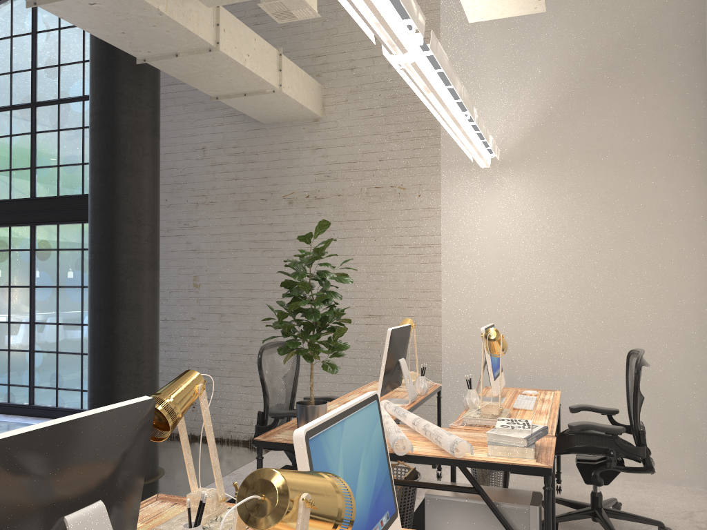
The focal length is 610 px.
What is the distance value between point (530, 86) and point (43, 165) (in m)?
5.45

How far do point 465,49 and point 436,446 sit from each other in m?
3.57

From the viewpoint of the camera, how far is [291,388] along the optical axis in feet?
14.2

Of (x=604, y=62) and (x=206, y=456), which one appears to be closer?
(x=604, y=62)

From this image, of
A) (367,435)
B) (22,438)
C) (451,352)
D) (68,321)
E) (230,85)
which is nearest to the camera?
(22,438)

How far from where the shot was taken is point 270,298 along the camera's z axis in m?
5.69

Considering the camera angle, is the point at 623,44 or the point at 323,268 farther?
the point at 323,268

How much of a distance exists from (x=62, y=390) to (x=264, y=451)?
289 cm

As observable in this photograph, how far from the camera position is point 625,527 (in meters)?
3.75

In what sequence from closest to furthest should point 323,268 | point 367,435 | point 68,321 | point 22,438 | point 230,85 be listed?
point 22,438
point 367,435
point 230,85
point 323,268
point 68,321

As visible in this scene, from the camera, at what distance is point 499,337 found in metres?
3.37

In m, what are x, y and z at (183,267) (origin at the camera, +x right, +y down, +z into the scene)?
(-1.67, -0.07, 6.02)

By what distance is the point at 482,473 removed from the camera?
13.5ft

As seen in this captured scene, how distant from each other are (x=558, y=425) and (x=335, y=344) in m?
2.10

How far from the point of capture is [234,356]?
229 inches

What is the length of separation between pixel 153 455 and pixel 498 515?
2953mm

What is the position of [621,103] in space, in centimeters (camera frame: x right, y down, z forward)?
(205, -131, 470)

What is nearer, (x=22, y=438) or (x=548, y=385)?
(x=22, y=438)

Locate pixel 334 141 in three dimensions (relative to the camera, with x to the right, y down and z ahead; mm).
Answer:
(-171, -1199, 5501)

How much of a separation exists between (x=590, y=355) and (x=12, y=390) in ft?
20.9

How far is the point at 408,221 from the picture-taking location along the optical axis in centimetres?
526

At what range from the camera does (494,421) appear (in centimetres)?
323

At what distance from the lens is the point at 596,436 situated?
3.91 meters
